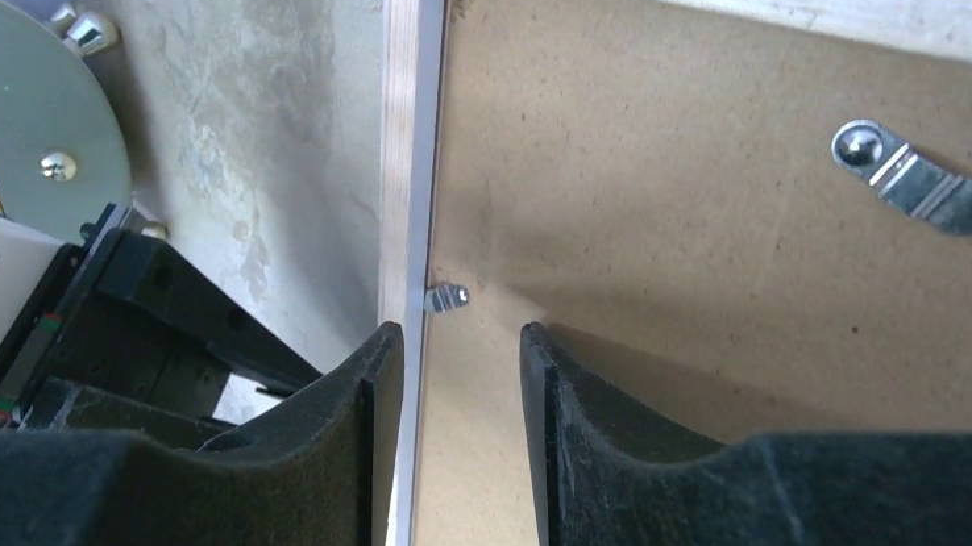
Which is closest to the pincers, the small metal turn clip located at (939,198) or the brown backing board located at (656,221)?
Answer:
brown backing board
